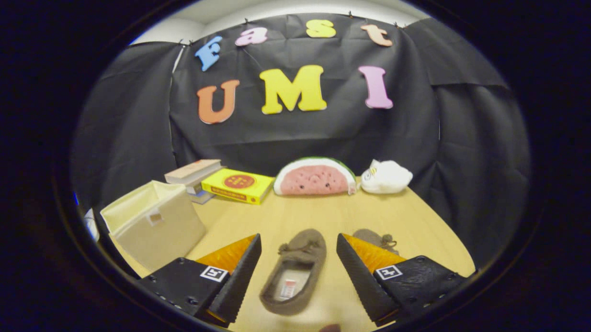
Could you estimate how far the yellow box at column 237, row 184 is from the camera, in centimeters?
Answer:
Depth: 56.5 centimeters.
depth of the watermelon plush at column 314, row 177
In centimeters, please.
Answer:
Approximately 53.1 centimeters.
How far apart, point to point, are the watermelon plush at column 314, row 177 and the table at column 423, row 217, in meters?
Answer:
0.419 meters or so.
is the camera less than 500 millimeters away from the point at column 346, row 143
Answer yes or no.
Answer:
no
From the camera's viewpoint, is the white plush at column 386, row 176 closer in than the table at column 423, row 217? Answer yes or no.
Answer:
no
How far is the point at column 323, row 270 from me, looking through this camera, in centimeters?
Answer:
It's 23.8 centimeters away.
